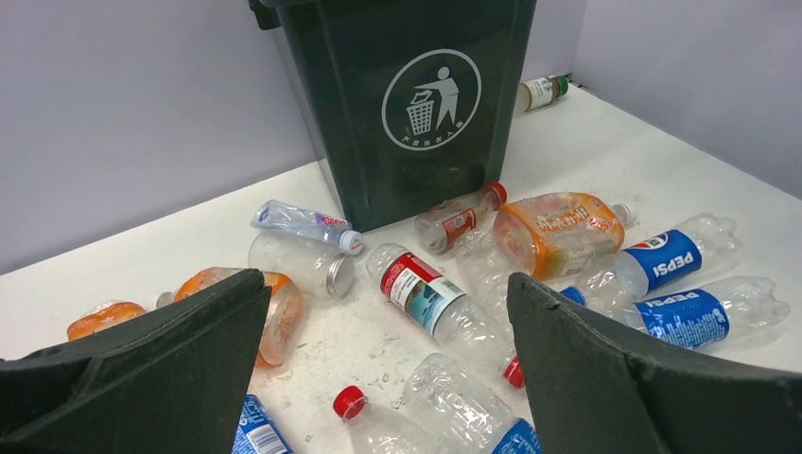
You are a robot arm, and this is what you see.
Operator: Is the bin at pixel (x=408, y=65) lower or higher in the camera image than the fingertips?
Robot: higher
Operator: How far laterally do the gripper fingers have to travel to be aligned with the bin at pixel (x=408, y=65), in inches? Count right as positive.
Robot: +0.4
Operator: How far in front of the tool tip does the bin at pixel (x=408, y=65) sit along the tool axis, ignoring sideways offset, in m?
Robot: 0.336
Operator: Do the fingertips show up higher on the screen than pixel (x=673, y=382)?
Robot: yes
